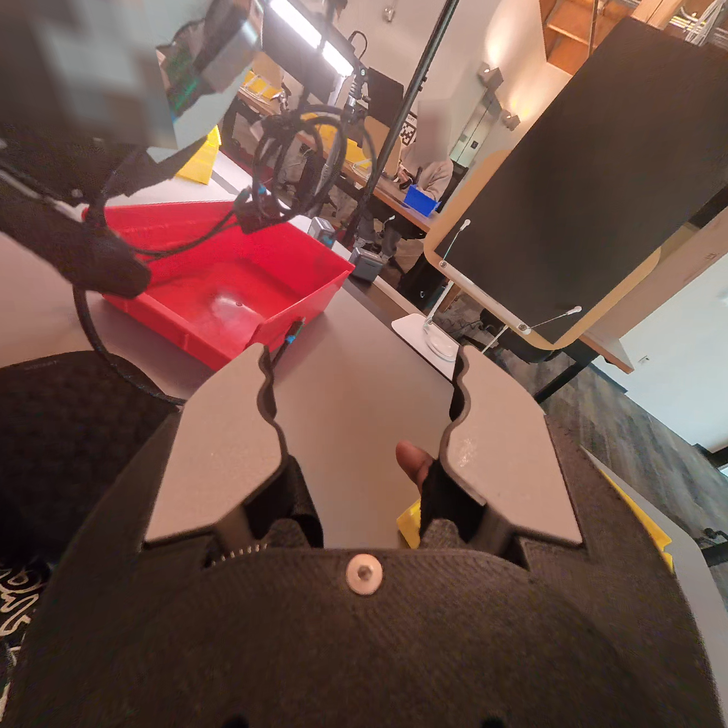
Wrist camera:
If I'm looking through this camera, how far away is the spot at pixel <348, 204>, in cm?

310 cm

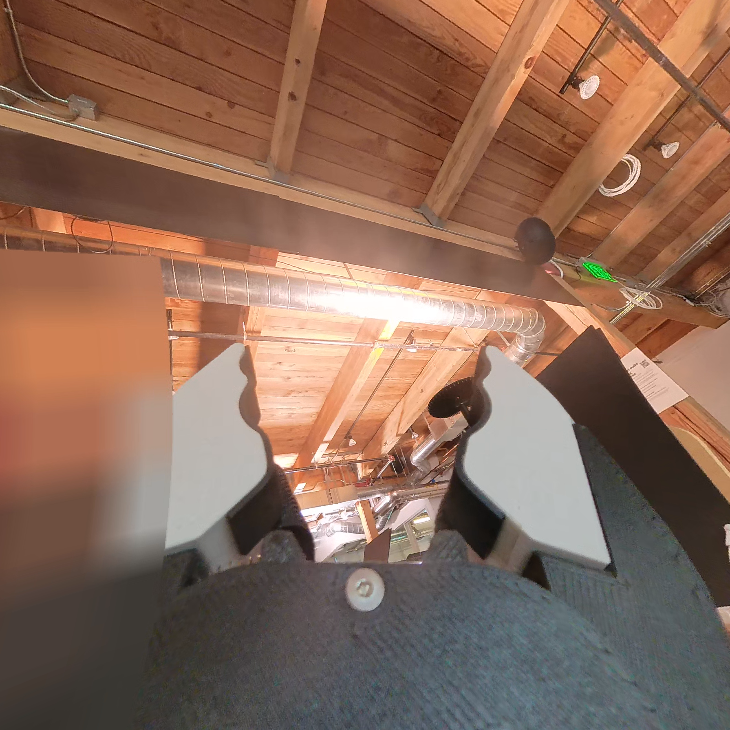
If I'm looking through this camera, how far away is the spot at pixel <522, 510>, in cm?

7 cm

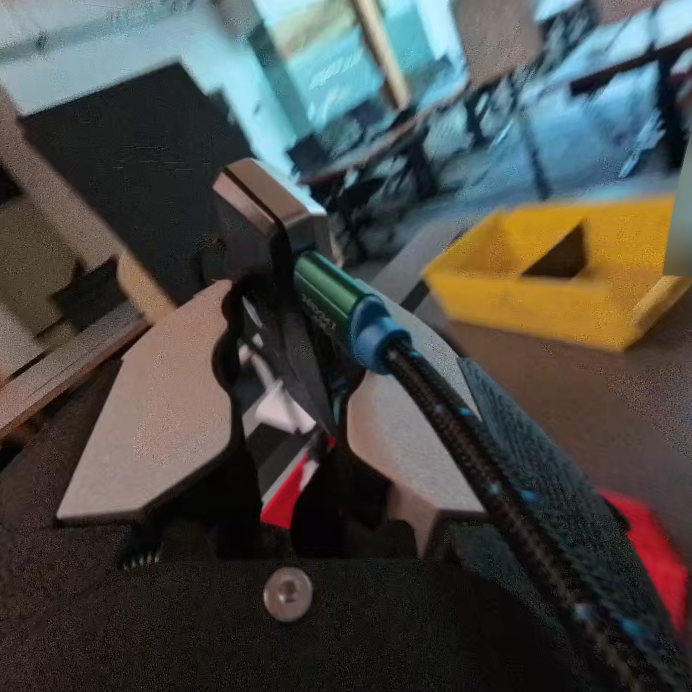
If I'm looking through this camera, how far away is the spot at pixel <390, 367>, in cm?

8 cm

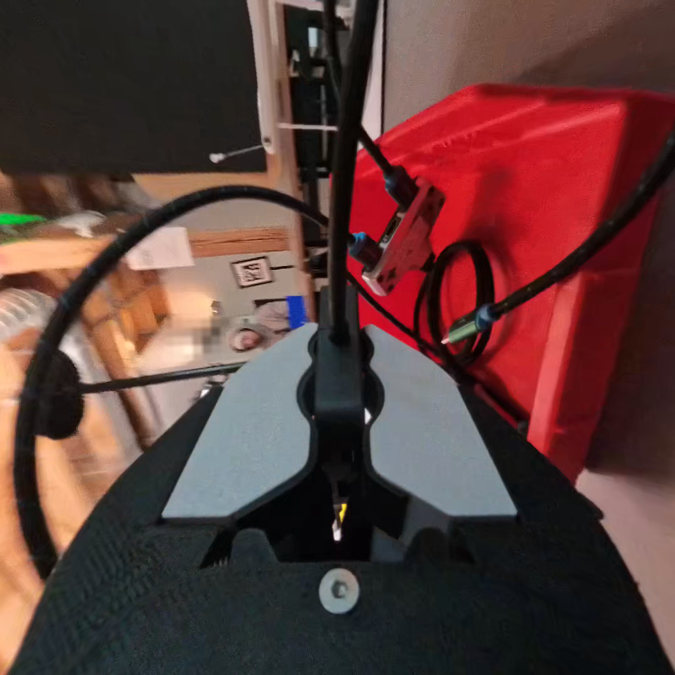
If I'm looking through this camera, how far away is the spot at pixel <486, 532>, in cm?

6 cm

